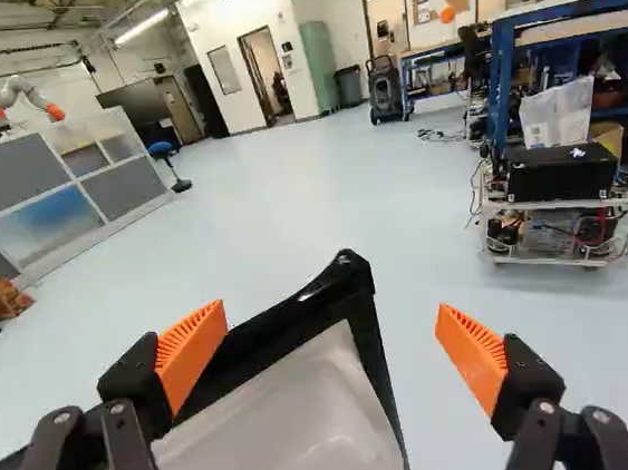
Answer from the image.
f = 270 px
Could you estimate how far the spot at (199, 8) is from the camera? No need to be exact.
21 ft.
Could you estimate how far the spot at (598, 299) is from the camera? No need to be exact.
3 ft.
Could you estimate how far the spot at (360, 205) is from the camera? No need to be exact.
7 ft.
